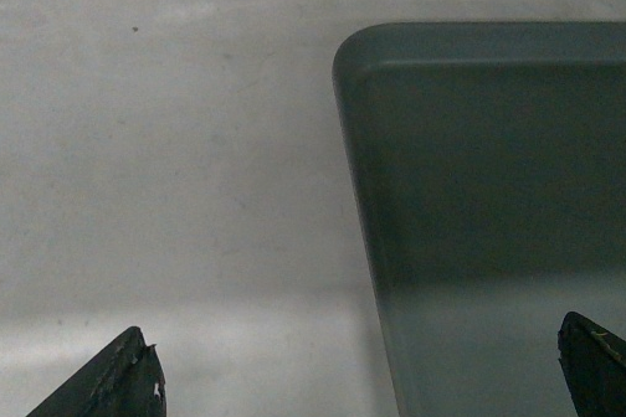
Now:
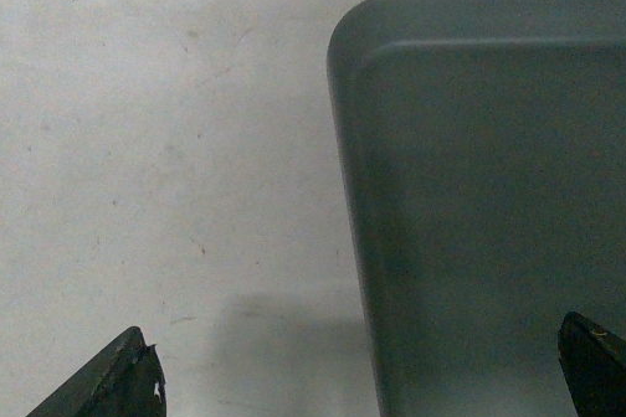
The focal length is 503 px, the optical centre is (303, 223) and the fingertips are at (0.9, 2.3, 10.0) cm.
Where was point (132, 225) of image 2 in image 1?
[188, 190]
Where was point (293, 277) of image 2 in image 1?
[310, 228]
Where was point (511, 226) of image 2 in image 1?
[482, 205]
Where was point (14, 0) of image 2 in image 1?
[90, 32]
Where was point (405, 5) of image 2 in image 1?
[391, 35]
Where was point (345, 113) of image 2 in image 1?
[348, 113]
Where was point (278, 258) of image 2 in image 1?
[299, 215]
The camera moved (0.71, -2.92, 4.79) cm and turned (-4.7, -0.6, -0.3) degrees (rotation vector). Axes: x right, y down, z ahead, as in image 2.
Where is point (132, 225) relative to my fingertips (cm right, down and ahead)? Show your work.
In image 1: (188, 190)
Lens distortion: small
With the camera's turn undone = (188, 190) rotated by (4.7, 0.6, 0.3) degrees = (193, 148)
Parallax in y = 148 - 225 = -77 px
Pixels from centre = 148 - 223 = -75 px
Depth = (focal length · move down - pixels from centre · move ahead) / parallax = (503 · (-2.92) - (-75) · 4.79) / (-77) = (-1468.76 - (-359.25)) / (-77) = -1109.51 / (-77) = 14.4 cm
Right of the camera = (x - centre x) · depth / focal length = (132 - 303) · 14.4 / 503 = -4.9 cm
Down from the camera = (y - centre y) · depth / focal length = (225 - 223) · 14.4 / 503 = 0.1 cm
From the fingertips = (right, down, depth) - fingertips = (-4.9, 0.1, 14.4) - (0.9, 2.3, 10.0) = (-5.8, -2.2, 4.4) cm
Is that point where the fingertips would close? no
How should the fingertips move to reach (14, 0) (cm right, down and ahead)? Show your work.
In image 1: (90, 32)
Lens distortion: small
With the camera's turn undone = (90, 32) rotated by (4.7, 0.6, 0.3) degrees = (90, -17)
Parallax in x = 90 - 14 = 76 px
Pixels from centre = 90 - 303 = -213 px
Depth = (focal length · move right - pixels from centre · move ahead) / parallax = (503 · 0.71 - (-213) · 4.79) / 76 = (357.13 - (-1020.27)) / 76 = 1377.4 / 76 = 18.1 cm
Right of the camera = (x - centre x) · depth / focal length = (14 - 303) · 18.1 / 503 = -10.4 cm
Down from the camera = (y - centre y) · depth / focal length = (0 - 223) · 18.1 / 503 = -8.0 cm
From the fingertips = (right, down, depth) - fingertips = (-10.4, -8.0, 18.1) - (0.9, 2.3, 10.0) = (-11.3, -10.3, 8.1) cm
Is that point where the fingertips would close? no
